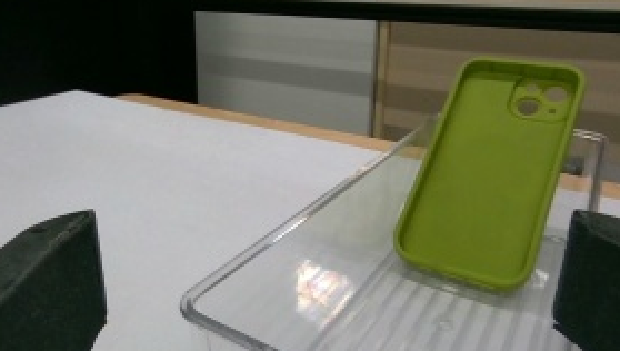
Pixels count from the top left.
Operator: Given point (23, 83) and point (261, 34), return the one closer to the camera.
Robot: That would be point (23, 83).
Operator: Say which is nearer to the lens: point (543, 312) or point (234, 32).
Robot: That's point (543, 312).
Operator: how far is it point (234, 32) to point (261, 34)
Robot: 0.12 meters
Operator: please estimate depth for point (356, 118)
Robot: Looks like 1.64 meters.
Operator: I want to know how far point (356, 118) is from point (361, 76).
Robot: It comes to 0.14 meters.
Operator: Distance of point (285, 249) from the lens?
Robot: 0.18 meters or so.
